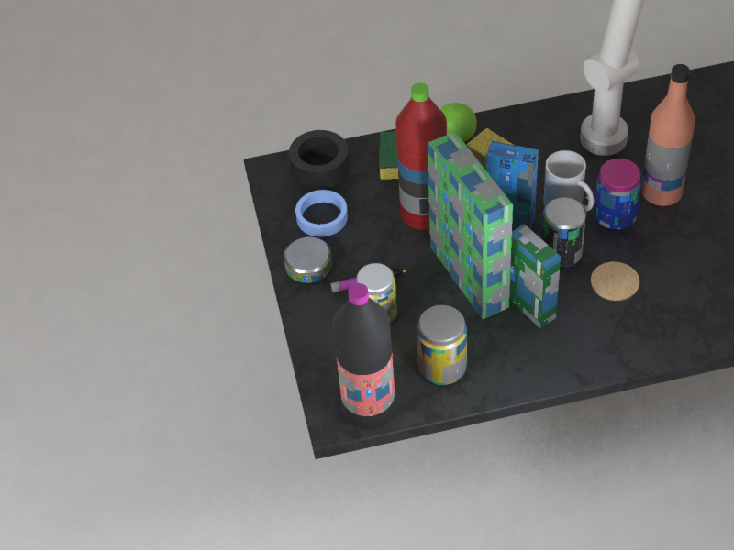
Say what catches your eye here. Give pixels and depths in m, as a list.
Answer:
- bottle (669,143): 2.518 m
- box (534,276): 2.397 m

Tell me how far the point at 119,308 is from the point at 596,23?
1531 mm

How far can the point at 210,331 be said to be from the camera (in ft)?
10.935

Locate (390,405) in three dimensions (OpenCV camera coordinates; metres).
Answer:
(0.038, 0.213, 2.350)

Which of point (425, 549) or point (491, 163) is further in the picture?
point (425, 549)

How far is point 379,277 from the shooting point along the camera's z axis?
95.93 inches

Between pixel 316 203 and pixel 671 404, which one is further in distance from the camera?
pixel 671 404

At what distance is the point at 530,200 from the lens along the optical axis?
8.372 ft

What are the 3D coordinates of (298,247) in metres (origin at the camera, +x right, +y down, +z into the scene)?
(-0.122, -0.050, 2.581)

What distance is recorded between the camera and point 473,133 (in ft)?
9.023

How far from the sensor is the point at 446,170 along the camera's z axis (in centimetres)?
236.7

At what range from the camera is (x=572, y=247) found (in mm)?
2521

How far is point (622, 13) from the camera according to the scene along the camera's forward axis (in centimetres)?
245.9

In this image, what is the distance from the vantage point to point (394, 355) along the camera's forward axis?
2461 millimetres

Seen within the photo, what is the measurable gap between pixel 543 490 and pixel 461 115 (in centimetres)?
83.5

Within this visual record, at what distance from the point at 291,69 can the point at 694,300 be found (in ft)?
5.547

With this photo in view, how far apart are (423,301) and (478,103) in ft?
4.392

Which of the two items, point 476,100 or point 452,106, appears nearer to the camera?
point 452,106
